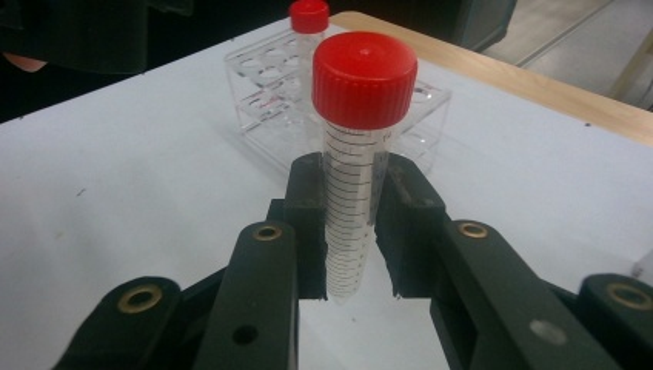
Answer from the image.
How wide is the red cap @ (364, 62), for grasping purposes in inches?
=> 0.8
